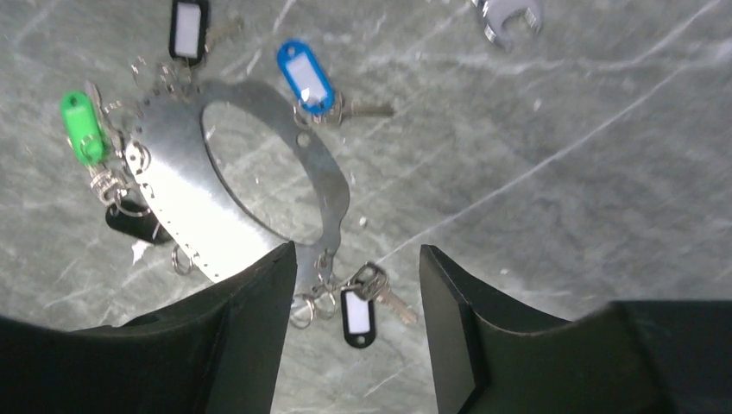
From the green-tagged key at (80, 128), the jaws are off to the right as seen in the photo.
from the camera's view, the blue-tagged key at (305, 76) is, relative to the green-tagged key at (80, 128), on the right.
